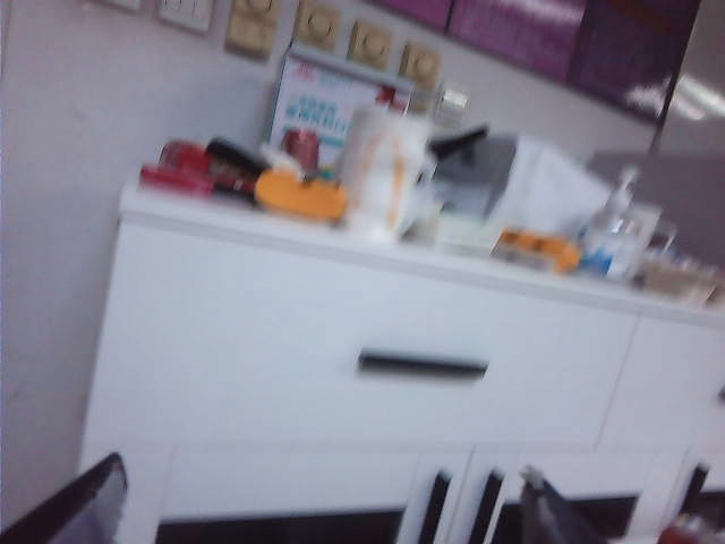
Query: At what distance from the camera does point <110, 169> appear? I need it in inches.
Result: 37.0
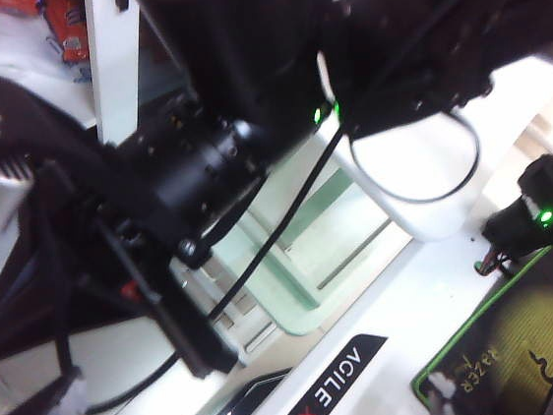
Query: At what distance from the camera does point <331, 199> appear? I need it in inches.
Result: 31.9
